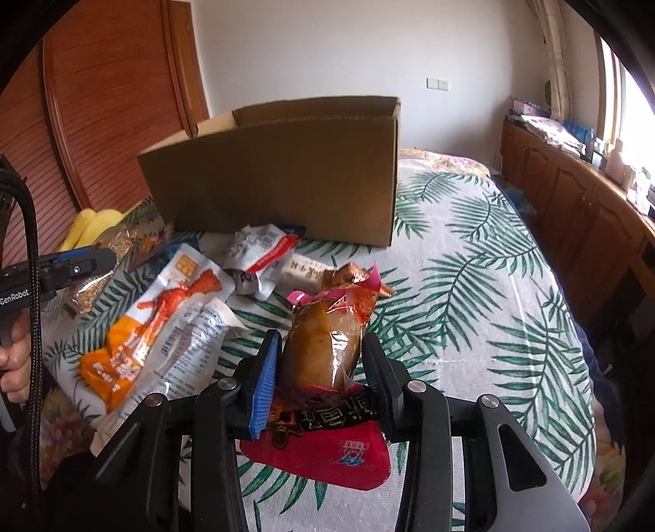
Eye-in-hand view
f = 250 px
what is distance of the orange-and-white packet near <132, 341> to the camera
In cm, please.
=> 15.4 centimetres
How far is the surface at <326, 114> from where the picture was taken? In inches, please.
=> 13.7 inches
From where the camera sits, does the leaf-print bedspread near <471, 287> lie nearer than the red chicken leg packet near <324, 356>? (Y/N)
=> N
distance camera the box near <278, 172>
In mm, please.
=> 203 millimetres
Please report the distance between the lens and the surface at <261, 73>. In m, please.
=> 1.516 metres
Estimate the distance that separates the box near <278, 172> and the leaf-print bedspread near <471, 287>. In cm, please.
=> 19.0 centimetres
